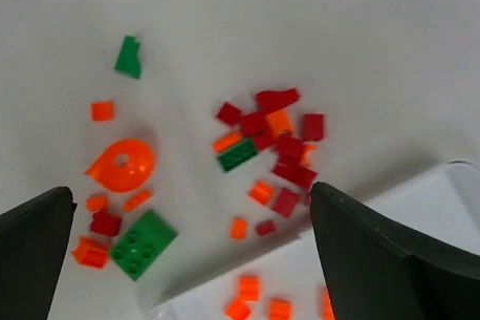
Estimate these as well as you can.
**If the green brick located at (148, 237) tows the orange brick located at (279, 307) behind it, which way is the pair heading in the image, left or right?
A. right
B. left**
B.

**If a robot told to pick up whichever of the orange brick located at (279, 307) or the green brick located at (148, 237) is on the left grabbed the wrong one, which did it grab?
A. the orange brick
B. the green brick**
A.

